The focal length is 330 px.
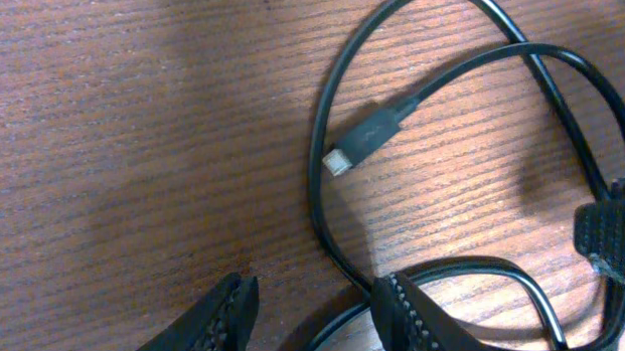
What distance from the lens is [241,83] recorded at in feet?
0.340

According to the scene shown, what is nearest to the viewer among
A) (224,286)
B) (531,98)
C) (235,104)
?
(224,286)

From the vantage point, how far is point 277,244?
0.333 feet

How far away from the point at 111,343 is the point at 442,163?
0.117m

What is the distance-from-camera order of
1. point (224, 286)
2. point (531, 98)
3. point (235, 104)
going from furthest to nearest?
point (531, 98) > point (235, 104) > point (224, 286)

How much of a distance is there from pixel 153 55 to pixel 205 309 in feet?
0.248

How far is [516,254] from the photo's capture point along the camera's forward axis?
11.8 centimetres

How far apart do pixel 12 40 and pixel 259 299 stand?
100 millimetres

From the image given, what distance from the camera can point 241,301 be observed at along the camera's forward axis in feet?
0.248

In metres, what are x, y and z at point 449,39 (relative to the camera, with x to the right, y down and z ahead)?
(0.051, -0.050, 0.120)

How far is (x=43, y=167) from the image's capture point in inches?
3.58

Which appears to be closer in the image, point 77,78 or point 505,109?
point 77,78

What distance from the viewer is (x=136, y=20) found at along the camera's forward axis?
99mm

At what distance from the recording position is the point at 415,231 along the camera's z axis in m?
0.111

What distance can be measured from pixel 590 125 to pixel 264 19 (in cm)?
13.3

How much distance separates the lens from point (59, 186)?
91 millimetres

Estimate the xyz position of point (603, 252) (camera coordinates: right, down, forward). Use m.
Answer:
(0.085, 0.023, 0.094)

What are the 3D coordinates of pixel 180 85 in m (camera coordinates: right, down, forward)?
(-0.040, -0.027, 0.100)

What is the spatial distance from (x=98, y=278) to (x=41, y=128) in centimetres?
4.5

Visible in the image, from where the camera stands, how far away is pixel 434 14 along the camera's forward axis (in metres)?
0.119

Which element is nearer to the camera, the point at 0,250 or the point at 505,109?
the point at 0,250

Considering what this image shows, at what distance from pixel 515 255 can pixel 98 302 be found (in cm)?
13.7

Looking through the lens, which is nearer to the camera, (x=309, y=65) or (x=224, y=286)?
(x=224, y=286)
